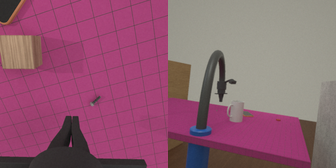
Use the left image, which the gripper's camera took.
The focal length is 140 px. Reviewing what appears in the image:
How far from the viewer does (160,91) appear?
222mm

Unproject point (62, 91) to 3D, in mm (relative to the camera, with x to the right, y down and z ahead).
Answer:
(-34, 12, 220)

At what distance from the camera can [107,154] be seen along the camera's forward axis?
0.257m

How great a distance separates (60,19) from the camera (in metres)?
0.189

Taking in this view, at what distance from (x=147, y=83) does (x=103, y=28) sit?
0.348 feet

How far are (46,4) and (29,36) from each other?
58mm

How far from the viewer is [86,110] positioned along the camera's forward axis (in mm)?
230

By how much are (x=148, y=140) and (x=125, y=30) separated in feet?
0.622

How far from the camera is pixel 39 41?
0.190 m

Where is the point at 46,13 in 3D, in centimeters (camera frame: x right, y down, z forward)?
(-5.1, -9.5, 18.6)

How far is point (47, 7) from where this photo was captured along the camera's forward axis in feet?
0.604

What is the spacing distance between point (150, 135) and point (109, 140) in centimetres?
7.2

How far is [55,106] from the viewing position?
227 millimetres

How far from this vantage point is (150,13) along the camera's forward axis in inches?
7.42

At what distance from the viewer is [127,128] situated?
0.241m

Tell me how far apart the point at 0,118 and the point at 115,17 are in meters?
0.241

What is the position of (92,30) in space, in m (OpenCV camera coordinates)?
(0.012, -0.074, 0.193)
